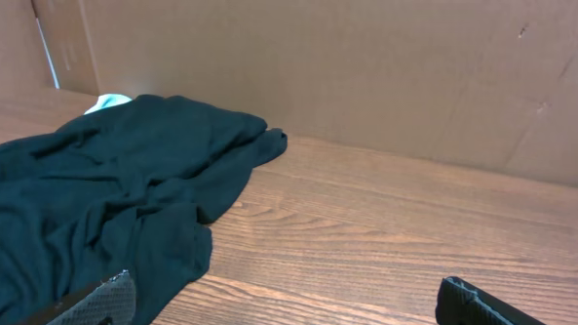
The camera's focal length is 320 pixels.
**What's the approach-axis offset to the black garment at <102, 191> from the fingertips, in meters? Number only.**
0.198

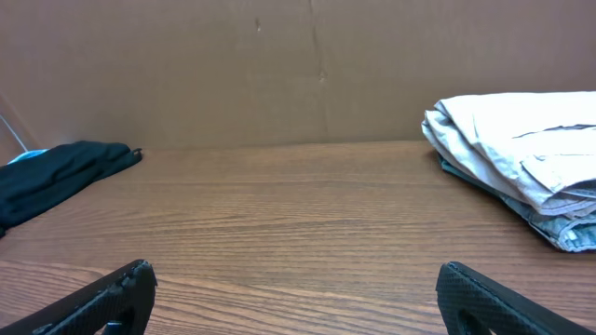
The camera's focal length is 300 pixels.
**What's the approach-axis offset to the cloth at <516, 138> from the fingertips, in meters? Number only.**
0.254

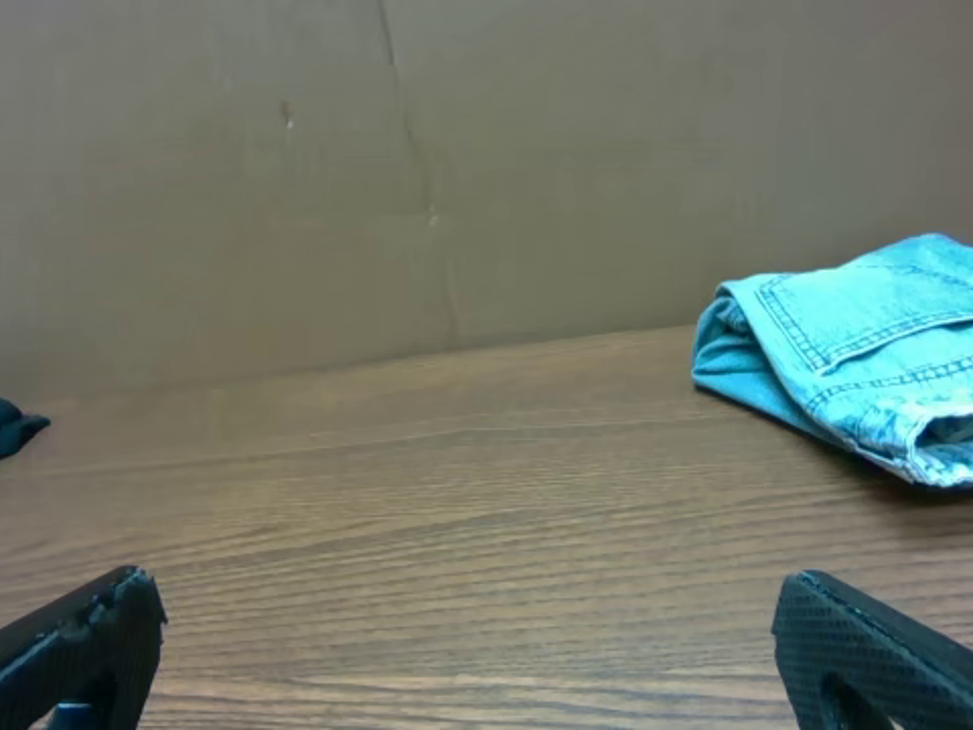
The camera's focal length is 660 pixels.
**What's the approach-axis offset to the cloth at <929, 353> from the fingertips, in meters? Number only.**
0.280

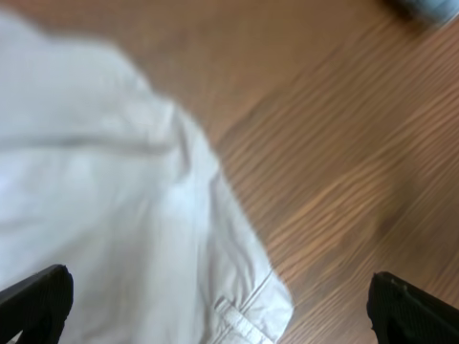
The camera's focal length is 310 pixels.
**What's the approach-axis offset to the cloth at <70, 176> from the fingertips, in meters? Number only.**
0.167

